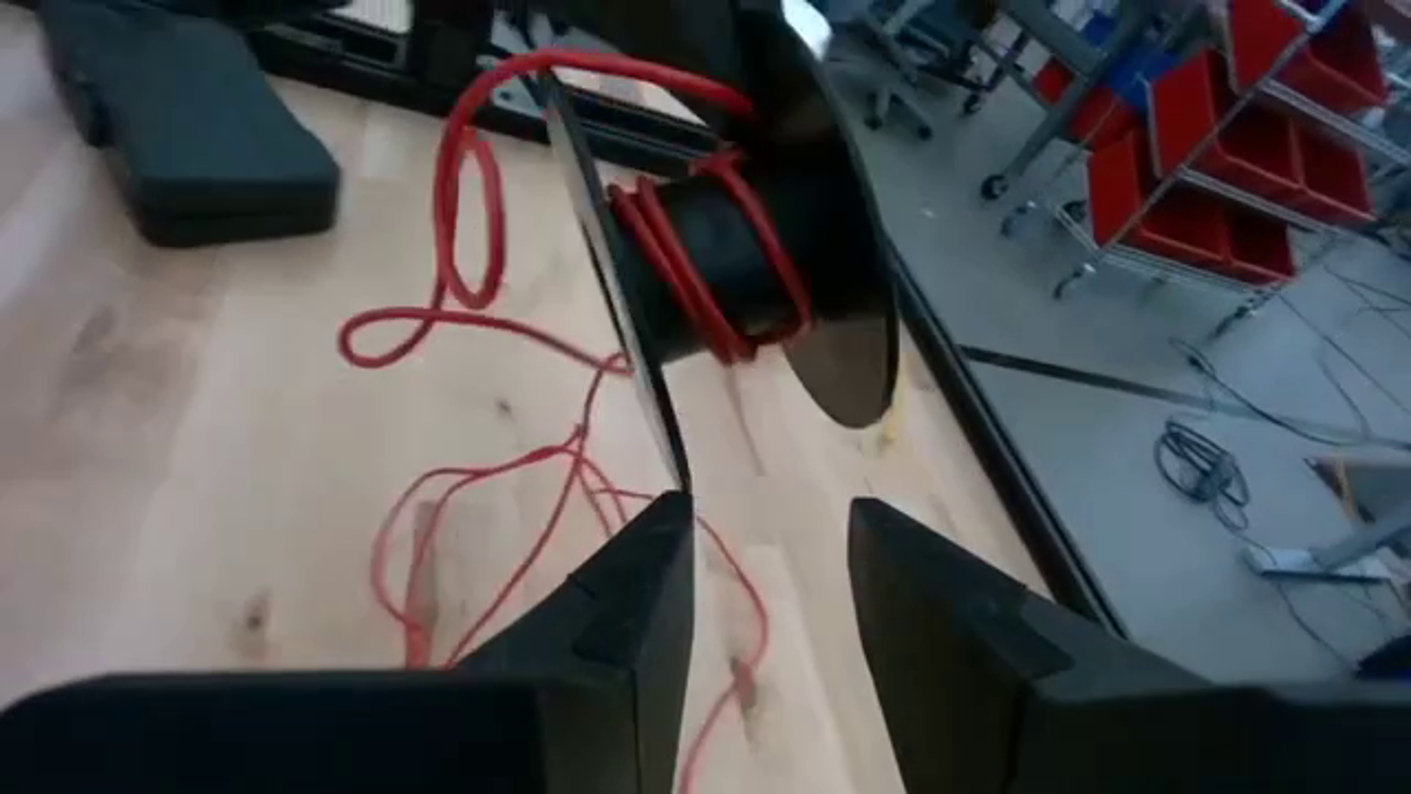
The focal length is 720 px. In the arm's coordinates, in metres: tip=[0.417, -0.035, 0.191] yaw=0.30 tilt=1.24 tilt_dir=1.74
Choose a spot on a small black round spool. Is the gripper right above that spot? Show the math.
Small black round spool: pixel (801, 166)
Where the gripper would land: (777, 523)
Error right in the picture ≈ -0.015 m, ignoring height (the point only appears right of the landing spot because of the viewpoint)
Error up in the picture ≈ 0.023 m
Picture right, in the arm's axes = (cos(yaw), sin(yaw)) = (cos(0.30), sin(0.30)) = (0.955, 0.296)
Picture up, in the arm's axes = (-sin(yaw), cos(yaw)) = (-0.296, 0.955)
Move = error right × picture right + error up × picture up = -0.015 × (0.955, 0.296) + 0.023 × (-0.296, 0.955) = (-0.021, 0.018) m
New position = tip + move = (0.417, -0.035) + (-0.021, 0.018) = (0.396, -0.017) m
Distance to move = √((-0.021)² + 0.018²) = 0.028 m
Lined up (within 0.02 m)? 0.028 ≥ 0.02, so no
